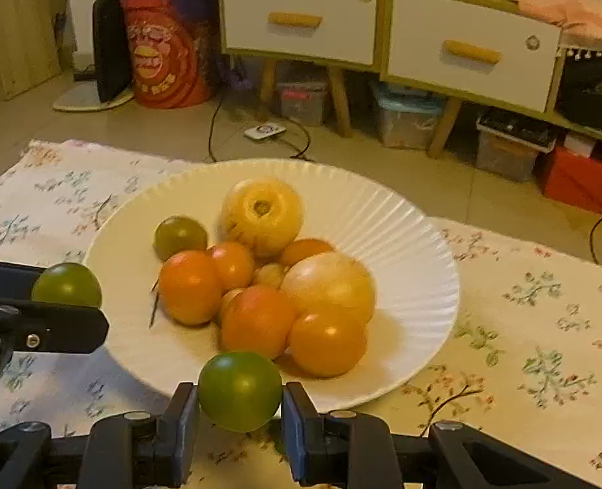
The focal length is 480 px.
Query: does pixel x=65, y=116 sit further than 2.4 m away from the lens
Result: No.
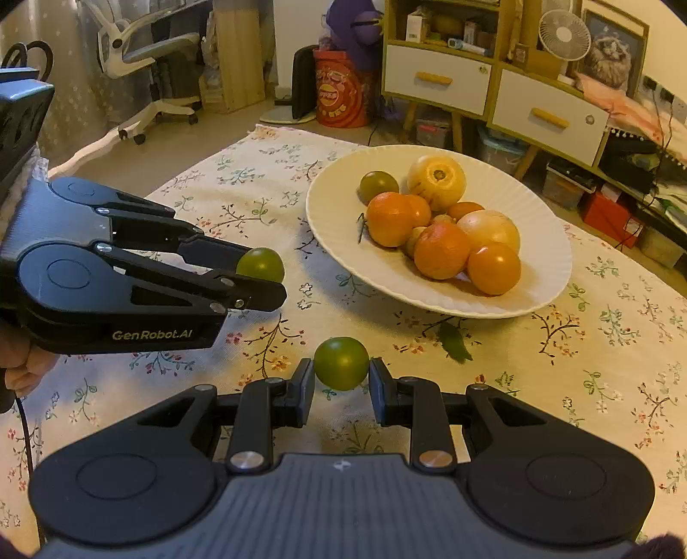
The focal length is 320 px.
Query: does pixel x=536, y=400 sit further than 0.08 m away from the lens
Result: Yes.
